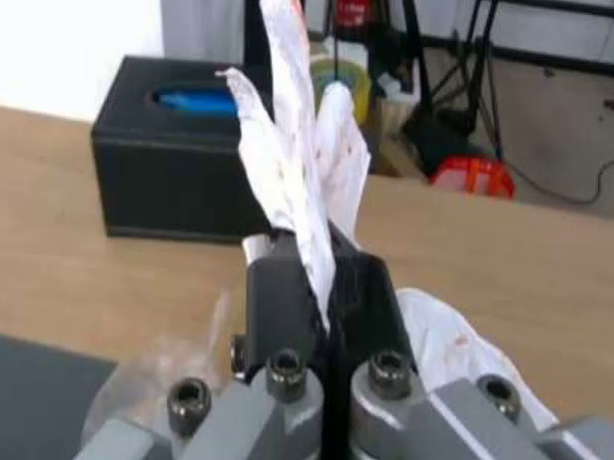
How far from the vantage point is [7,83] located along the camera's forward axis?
599 mm

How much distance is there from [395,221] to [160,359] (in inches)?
12.11

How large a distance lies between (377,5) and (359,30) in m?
0.276

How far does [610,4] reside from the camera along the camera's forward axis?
264.1 centimetres

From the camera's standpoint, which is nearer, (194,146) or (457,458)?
(457,458)

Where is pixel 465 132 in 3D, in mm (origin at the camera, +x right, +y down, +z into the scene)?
(669, -311, 2139)

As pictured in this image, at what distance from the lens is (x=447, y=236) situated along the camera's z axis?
1.784 feet

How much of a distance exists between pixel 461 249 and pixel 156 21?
15.18 inches

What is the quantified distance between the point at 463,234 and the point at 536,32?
2.511 metres

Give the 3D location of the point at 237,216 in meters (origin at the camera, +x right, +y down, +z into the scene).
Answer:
(-0.069, -0.010, 0.476)

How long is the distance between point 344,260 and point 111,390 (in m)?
0.240

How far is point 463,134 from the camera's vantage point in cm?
213.9

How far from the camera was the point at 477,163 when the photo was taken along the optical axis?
148.2cm

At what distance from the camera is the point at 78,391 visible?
1.232ft

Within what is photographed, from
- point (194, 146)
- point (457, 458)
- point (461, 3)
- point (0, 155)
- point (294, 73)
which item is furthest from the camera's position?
point (461, 3)

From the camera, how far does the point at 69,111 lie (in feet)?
1.996

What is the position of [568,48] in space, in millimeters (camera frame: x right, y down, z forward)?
(1378, -721, 2714)

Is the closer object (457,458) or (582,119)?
(457,458)

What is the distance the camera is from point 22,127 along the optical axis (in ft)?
1.934

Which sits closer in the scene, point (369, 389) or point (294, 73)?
point (369, 389)

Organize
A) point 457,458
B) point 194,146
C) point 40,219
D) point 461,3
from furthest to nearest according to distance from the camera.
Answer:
point 461,3 > point 40,219 > point 194,146 > point 457,458

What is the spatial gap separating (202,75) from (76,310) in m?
0.222

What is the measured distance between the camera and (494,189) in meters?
1.480
